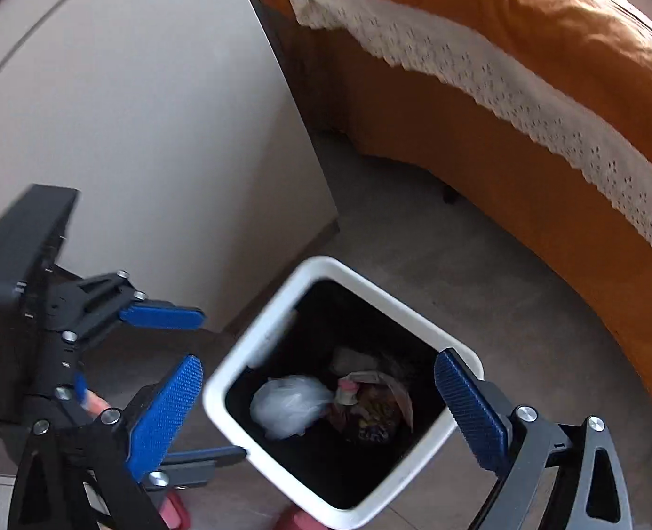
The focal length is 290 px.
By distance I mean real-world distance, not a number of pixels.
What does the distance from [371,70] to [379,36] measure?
77 millimetres

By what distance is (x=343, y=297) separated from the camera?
0.307 meters

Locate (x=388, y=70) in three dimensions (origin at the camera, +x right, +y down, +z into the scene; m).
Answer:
(0.086, -0.261, 0.318)

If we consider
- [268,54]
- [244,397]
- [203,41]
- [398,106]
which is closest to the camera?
[203,41]

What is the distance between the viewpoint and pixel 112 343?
25.21 inches

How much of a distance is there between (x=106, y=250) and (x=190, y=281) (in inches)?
5.65

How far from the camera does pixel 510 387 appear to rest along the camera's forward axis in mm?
421

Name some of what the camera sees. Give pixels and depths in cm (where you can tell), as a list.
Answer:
- white square trash bin (242, 357): 26.3 cm
- crumpled clear plastic bag (288, 405)
- lace-trimmed sheet (554, 132)
- curved white-and-pink wrapper (365, 380): 39.8 cm

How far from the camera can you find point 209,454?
0.354 ft

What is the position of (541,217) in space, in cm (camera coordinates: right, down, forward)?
(30.3, -7.0, 32.0)

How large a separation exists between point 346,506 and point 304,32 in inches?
23.74

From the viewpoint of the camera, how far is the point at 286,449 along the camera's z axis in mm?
270

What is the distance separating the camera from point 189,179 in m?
0.281

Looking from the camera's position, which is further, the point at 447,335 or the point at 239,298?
the point at 239,298

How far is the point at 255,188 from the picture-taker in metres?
0.361

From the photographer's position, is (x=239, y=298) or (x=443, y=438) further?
(x=239, y=298)

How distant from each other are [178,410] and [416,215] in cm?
59.8

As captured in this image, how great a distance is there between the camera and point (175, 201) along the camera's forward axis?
28.5cm
